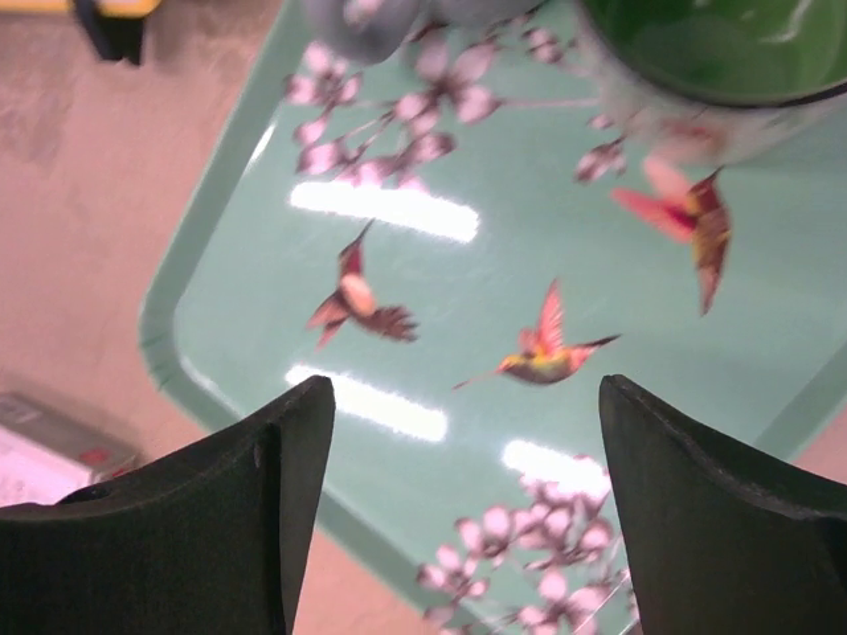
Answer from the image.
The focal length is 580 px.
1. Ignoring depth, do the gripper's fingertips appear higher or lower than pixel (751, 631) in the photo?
higher
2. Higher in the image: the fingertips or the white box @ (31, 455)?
the fingertips
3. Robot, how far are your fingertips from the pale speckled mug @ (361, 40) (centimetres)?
16.0 centimetres
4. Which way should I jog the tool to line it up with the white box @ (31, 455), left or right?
left
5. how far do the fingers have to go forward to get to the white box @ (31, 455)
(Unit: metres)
0.070 metres
